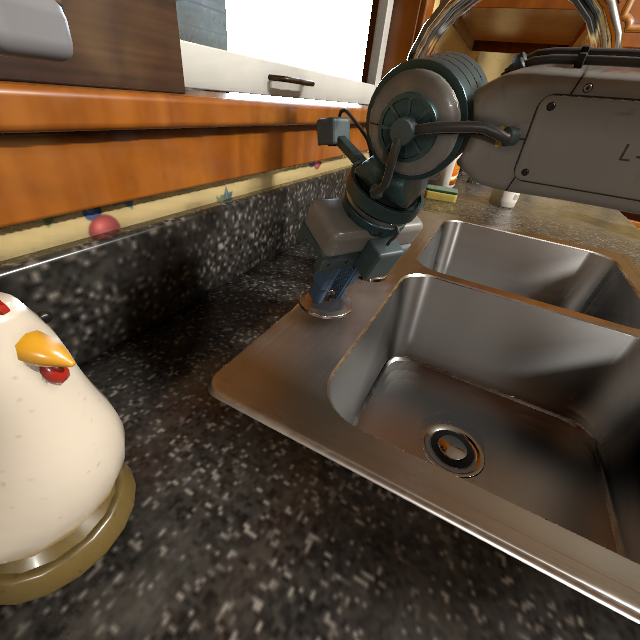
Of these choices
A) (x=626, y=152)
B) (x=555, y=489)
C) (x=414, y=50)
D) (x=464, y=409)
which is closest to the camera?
(x=626, y=152)

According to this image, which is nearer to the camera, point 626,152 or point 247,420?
point 626,152

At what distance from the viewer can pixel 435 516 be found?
230mm

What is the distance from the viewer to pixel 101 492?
0.163m

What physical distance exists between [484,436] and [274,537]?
409 mm

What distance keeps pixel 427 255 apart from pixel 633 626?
629mm

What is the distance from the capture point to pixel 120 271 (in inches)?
12.24

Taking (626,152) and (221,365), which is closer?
(626,152)

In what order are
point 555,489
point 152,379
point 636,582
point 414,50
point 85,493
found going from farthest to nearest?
point 555,489, point 414,50, point 152,379, point 636,582, point 85,493

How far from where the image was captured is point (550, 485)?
446 millimetres

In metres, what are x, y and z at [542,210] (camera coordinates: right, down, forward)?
(0.717, -0.353, 1.056)

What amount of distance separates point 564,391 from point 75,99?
698mm

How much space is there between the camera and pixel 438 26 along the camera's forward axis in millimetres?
347

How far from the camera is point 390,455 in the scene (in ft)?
0.864

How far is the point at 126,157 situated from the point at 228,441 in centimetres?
25.9

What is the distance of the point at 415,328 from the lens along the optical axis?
605 millimetres

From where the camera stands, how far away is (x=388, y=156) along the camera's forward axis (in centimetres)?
23.2

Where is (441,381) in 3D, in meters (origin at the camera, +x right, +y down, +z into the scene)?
(0.220, 0.112, 0.594)

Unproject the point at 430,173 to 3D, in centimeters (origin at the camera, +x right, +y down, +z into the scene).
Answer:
(7.8, -10.3, 23.0)

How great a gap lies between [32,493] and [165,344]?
224 mm

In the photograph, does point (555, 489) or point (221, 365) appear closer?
point (221, 365)

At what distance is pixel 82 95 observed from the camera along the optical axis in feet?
0.745

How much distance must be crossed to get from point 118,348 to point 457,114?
1.167 feet
